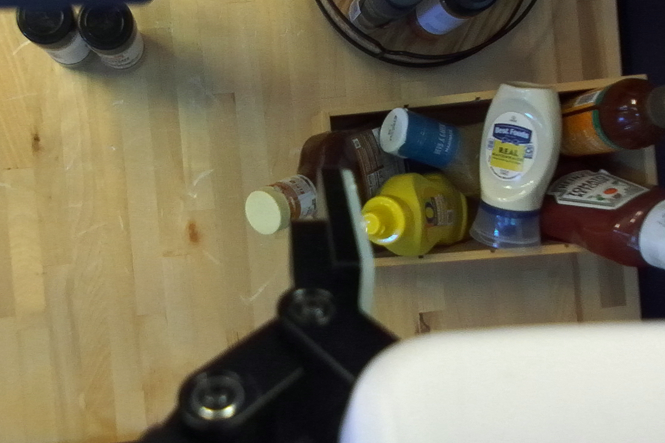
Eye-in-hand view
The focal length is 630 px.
The mayonnaise bottle at pixel [522, 121] is at a depth of 20 inches.
End to end, the mayonnaise bottle at pixel [522, 121] spans about 5 inches.
